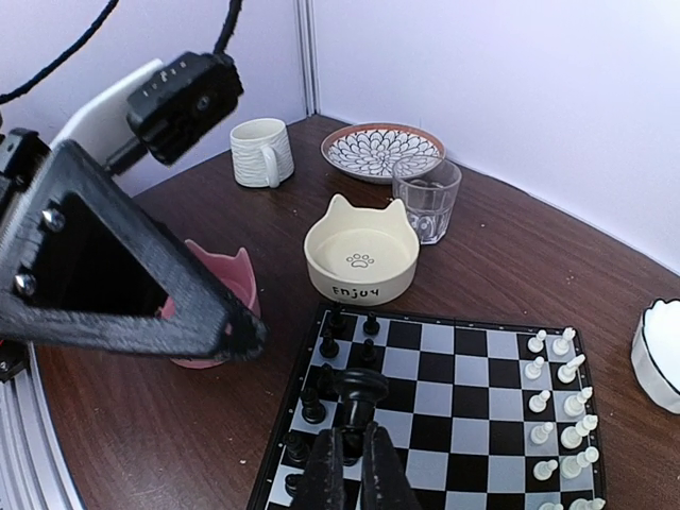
The depth of the point at column 191, row 323 is 3.4 inches.
The depth of the point at column 68, row 358 is 12.7 inches.
The depth of the point at column 293, row 245 is 18.0 inches.
The depth of the point at column 303, row 271 is 16.7 inches.
